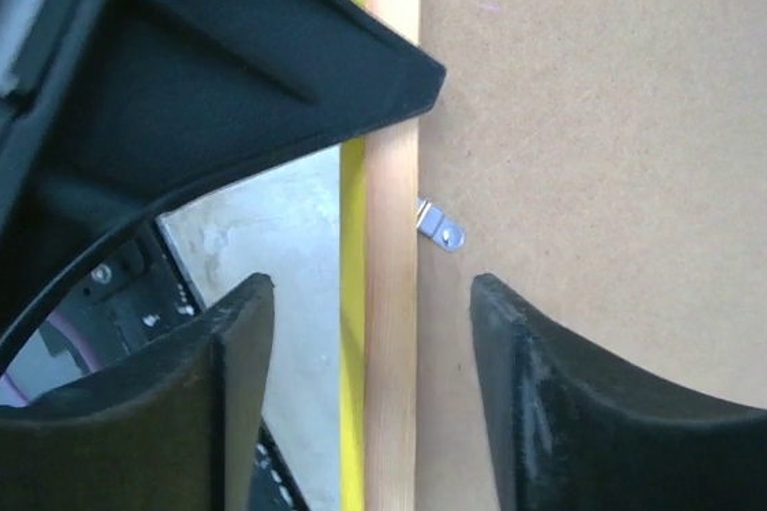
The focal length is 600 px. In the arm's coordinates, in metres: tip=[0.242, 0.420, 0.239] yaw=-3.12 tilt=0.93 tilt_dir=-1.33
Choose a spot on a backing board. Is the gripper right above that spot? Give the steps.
Backing board: pixel (639, 66)
Where the gripper would land: (377, 282)
Error right in the image ≈ 0.071 m
Error up in the image ≈ 0.067 m
Image right, in the arm's axes = (cos(yaw), sin(yaw)) = (cos(-3.12), sin(-3.12)) = (-1.000, -0.022)
Image up, in the arm's axes = (-sin(yaw), cos(yaw)) = (0.022, -1.000)
Move = error right × image right + error up × image up = 0.071 × (-1.000, -0.022) + 0.067 × (0.022, -1.000) = (-0.070, -0.069) m
Target = tip + move = (0.242, 0.420) + (-0.070, -0.069) = (0.172, 0.351) m
Length of the move = √((-0.070)² + (-0.069)²) = 0.098 m
Lined up (within 0.02 m)? 0.098 ≥ 0.02, so no
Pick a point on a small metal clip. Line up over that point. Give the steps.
Small metal clip: pixel (438, 227)
Where the gripper would land: (377, 282)
Error right in the image ≈ 0.012 m
Error up in the image ≈ 0.014 m
Image right, in the arm's axes = (cos(yaw), sin(yaw)) = (cos(-3.12), sin(-3.12)) = (-1.000, -0.022)
Image up, in the arm's axes = (-sin(yaw), cos(yaw)) = (0.022, -1.000)
Move = error right × image right + error up × image up = 0.012 × (-1.000, -0.022) + 0.014 × (0.022, -1.000) = (-0.012, -0.014) m
Target = tip + move = (0.242, 0.420) + (-0.012, -0.014) = (0.230, 0.406) m
Length of the move = √((-0.012)² + (-0.014)²) = 0.018 m
Already lined up (within 0.02 m)? 0.018 < 0.02, so yes
